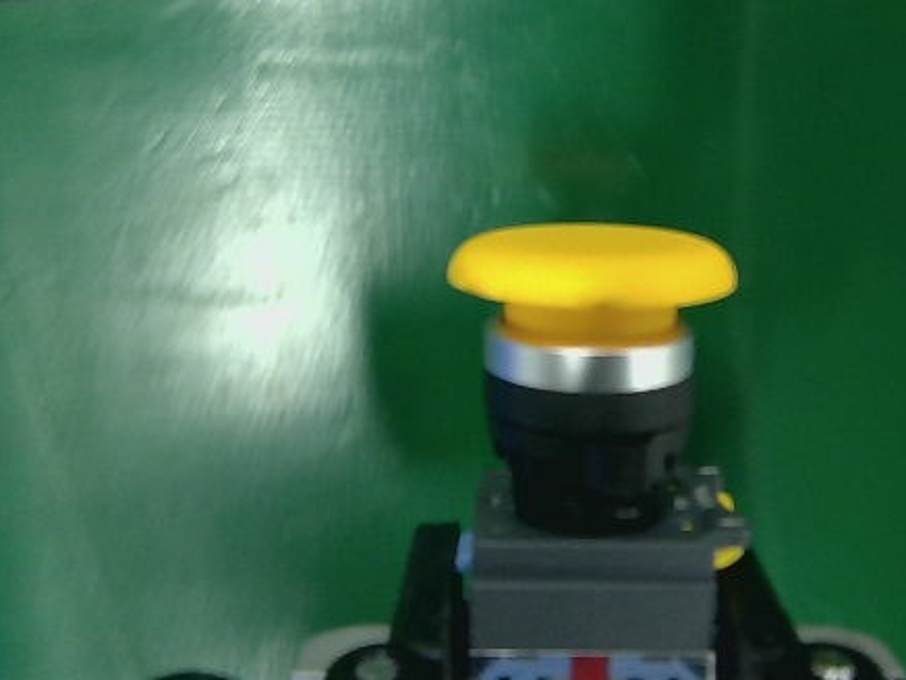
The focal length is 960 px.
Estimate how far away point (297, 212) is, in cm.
18.3
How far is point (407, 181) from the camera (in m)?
0.18
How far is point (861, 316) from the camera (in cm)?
18.9
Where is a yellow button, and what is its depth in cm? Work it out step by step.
Pixel: (575, 282)
Opposite edges: (453, 285), (734, 285)
Apparent size = 734 - 453 = 281 px
Physical size ≈ 4.1 cm
Depth = focal length × physical size / apparent size = 960 × 4.1 / 281 = 14.0 cm
